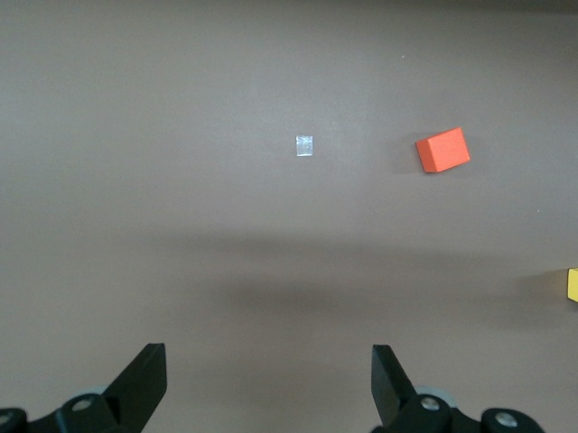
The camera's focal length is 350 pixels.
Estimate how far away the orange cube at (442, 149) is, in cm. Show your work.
True size ≈ 4.9 cm
Opposite edges: (438, 135), (449, 168)
Size in the image = √((449 - 438)² + (168 - 135)²) = 35 px
Depth = focal length · true size / size in the image = 350 · 4.9 / 35 = 49.0 cm
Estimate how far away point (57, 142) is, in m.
0.527
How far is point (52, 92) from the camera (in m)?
0.517
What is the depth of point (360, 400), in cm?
58.6
